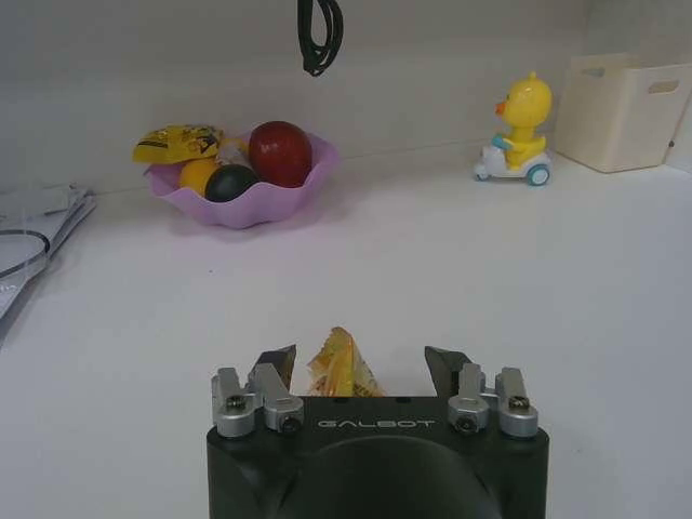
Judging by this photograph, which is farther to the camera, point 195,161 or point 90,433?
point 195,161

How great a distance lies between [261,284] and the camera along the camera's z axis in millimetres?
354

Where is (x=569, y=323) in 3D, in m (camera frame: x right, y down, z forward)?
(0.157, 0.042, 0.290)

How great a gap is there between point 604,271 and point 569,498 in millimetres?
212

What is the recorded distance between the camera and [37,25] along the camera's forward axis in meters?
0.468

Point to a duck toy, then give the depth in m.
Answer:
(519, 134), 0.489 m

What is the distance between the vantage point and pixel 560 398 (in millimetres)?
238

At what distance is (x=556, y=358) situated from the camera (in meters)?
0.264

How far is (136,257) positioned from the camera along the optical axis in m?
0.405

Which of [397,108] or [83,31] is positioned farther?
[397,108]

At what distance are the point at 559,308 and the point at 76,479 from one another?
315 mm

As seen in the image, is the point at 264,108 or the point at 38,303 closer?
the point at 38,303

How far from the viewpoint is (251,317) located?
1.046 feet

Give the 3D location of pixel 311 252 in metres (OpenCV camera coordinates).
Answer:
(-0.027, -0.010, 0.396)

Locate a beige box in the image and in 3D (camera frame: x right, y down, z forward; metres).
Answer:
(633, 108), at (0.336, -0.178, 0.484)

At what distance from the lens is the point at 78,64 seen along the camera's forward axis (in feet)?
1.624

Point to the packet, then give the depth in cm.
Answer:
(341,373), 19.9 cm

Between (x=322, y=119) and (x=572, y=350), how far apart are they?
1.473 ft

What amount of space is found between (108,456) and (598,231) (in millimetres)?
428

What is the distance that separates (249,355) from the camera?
0.939 ft
